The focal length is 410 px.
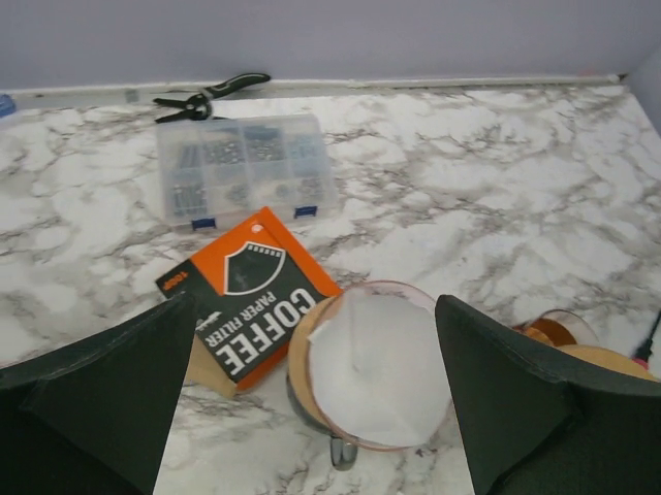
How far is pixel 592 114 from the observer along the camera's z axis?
2.293ft

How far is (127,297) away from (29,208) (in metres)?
0.160

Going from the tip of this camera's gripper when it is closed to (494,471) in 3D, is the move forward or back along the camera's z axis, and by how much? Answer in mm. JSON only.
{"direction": "back", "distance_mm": 52}

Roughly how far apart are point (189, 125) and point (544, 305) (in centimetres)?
51.3

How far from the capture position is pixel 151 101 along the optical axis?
1.805 feet

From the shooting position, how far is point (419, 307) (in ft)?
0.958

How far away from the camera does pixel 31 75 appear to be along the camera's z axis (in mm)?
509

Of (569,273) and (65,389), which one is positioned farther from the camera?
(569,273)

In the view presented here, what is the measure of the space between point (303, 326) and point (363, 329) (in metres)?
0.090

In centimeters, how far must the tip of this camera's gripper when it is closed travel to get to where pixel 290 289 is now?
27.6

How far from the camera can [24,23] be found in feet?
1.470

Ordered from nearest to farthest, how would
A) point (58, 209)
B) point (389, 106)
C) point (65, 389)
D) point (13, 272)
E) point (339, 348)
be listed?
point (65, 389)
point (339, 348)
point (13, 272)
point (58, 209)
point (389, 106)

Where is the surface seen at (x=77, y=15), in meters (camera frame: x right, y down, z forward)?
(-0.290, -0.268, 0.453)

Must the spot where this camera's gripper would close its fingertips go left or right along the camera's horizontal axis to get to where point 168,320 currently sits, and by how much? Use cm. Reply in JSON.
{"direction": "left", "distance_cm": 4.4}

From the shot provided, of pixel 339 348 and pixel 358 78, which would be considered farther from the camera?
pixel 358 78

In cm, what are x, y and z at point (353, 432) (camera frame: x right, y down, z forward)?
(1.3, 11.5, 25.8)

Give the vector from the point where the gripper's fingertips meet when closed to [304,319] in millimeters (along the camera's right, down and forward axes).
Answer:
(-20, 40, 209)

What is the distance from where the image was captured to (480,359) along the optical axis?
0.346 feet

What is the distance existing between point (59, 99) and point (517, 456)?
64.3 centimetres

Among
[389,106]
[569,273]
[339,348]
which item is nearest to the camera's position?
[339,348]

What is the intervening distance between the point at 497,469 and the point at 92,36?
0.592m

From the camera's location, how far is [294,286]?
0.424m

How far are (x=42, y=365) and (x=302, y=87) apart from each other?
0.592m

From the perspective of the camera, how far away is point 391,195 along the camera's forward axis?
1.826 feet

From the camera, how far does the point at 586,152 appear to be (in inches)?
25.98

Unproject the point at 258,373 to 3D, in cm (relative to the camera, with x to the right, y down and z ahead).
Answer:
(-7.4, 12.0, 39.9)

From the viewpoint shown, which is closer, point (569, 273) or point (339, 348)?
point (339, 348)
